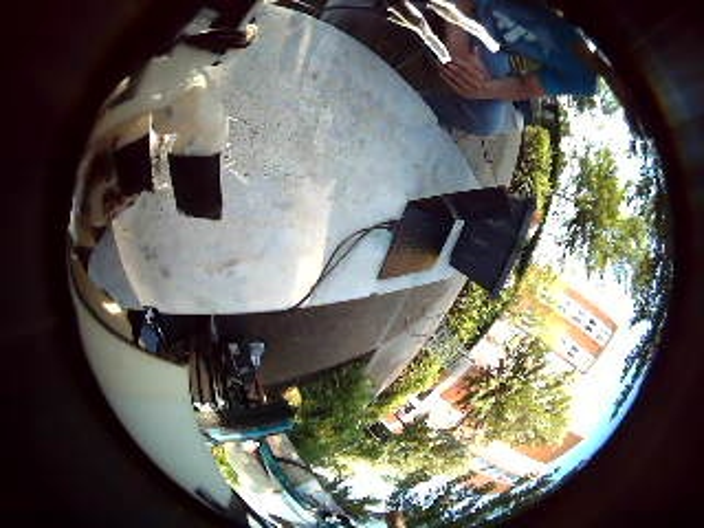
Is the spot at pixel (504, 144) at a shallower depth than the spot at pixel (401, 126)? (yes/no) No.
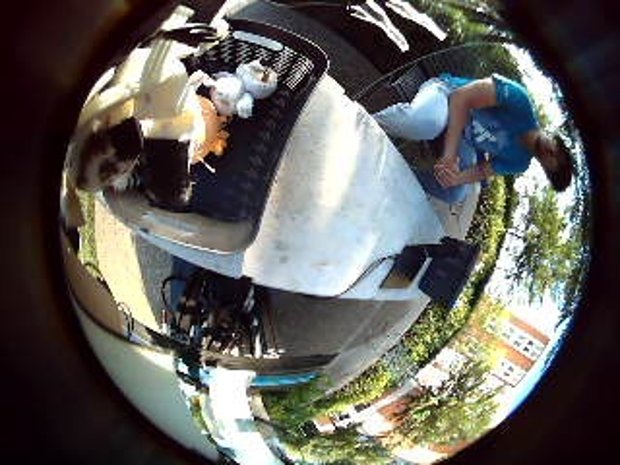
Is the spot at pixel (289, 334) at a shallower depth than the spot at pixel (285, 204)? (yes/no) No.
